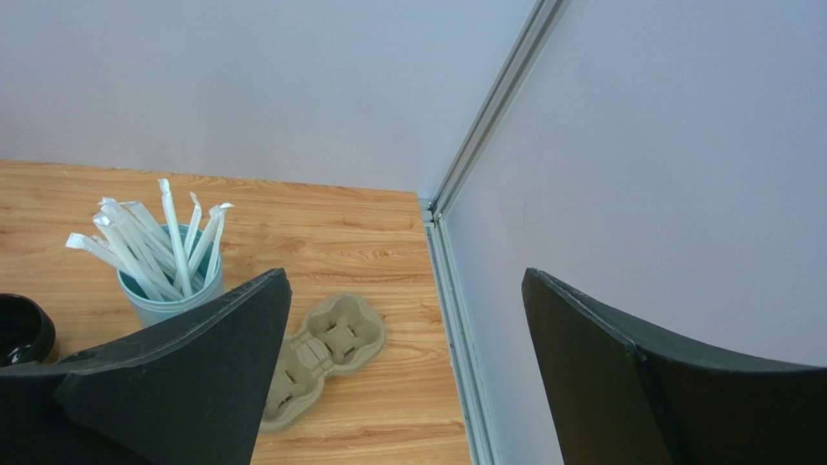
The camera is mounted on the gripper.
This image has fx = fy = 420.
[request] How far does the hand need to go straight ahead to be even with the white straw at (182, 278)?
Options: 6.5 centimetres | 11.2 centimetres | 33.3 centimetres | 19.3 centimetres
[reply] 19.3 centimetres
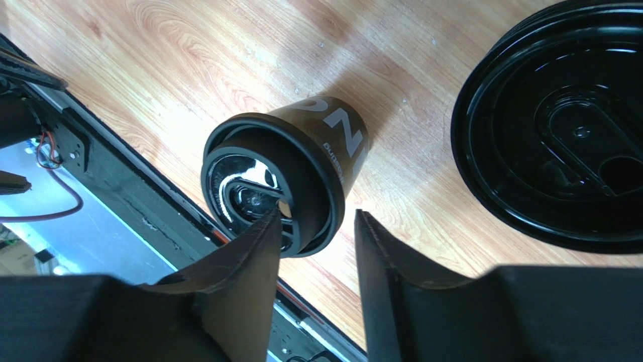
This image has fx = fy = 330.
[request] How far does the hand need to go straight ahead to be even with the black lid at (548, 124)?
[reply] 1.7 centimetres
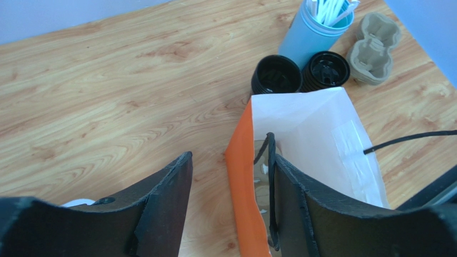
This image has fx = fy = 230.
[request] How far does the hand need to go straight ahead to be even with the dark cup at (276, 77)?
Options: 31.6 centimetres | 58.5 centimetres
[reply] 31.6 centimetres
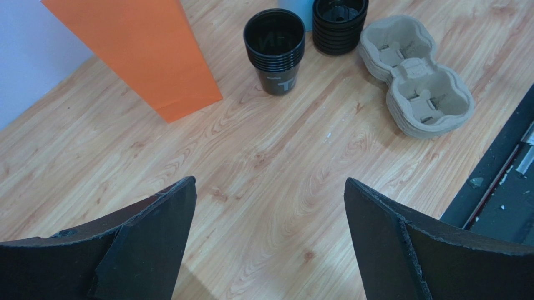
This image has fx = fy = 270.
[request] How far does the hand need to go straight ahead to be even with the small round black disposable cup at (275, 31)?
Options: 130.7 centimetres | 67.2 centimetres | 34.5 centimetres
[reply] 34.5 centimetres
